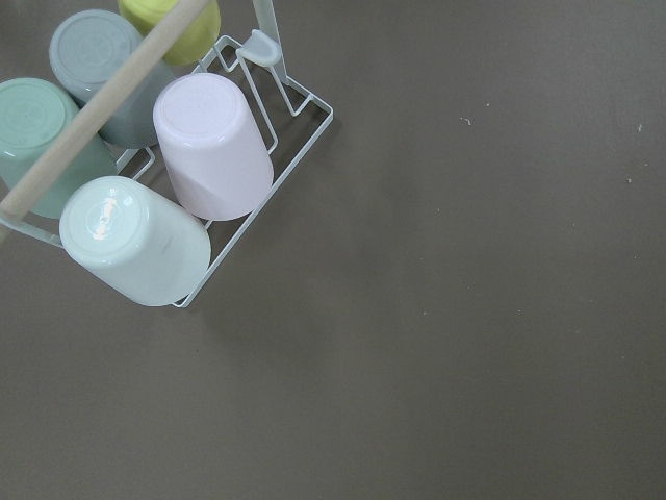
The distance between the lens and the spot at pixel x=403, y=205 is 44.9 centimeters.
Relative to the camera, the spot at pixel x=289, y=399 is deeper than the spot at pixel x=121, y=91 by 13.3 centimeters.
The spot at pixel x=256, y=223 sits 44.5 centimeters from the camera.
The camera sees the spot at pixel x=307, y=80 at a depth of 46.9 centimeters.
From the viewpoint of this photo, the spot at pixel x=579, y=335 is 43.0 centimeters away.
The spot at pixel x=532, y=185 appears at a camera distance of 45.3 centimeters.
